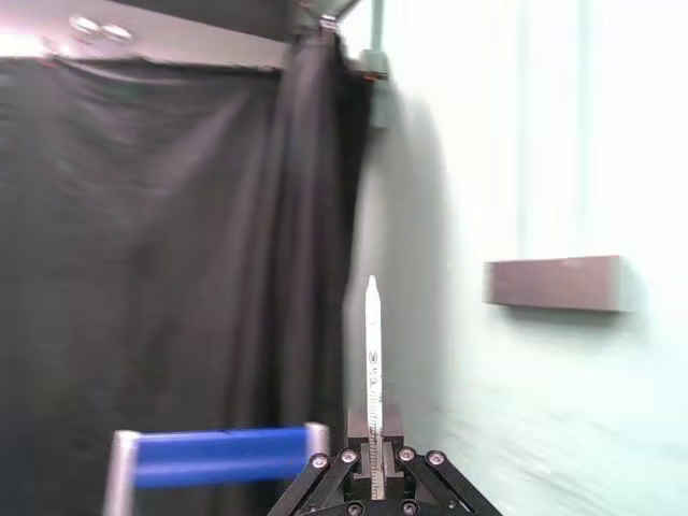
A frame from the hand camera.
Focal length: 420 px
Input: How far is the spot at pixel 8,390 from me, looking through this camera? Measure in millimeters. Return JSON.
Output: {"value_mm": 1222}
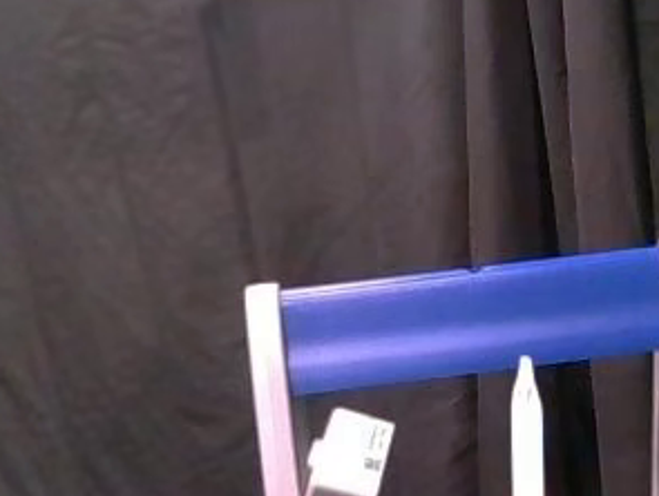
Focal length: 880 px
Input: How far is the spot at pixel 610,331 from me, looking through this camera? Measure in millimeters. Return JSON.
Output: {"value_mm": 557}
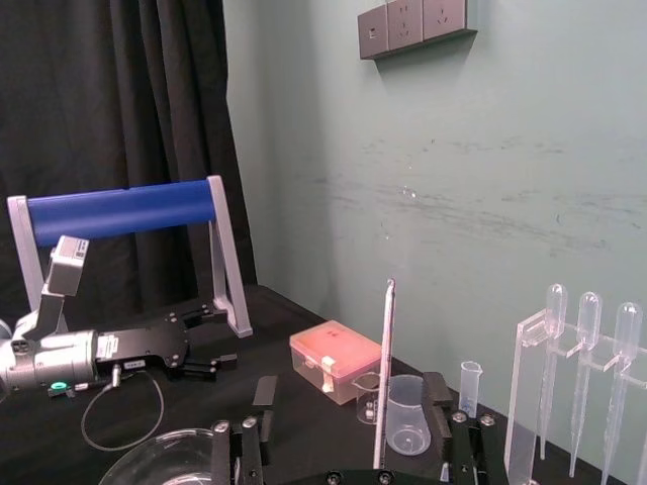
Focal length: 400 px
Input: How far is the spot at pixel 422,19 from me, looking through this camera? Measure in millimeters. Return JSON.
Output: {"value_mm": 704}
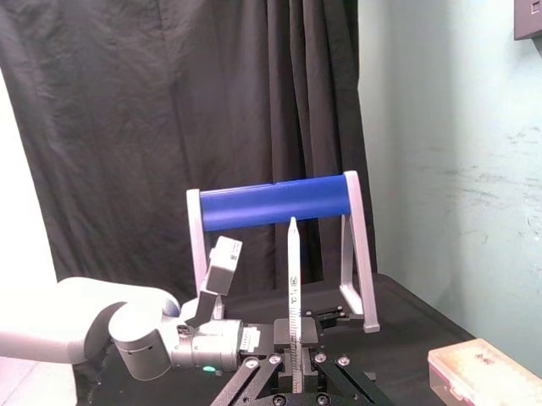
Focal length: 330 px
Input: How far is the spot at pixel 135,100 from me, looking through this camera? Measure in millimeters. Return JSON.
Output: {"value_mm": 1247}
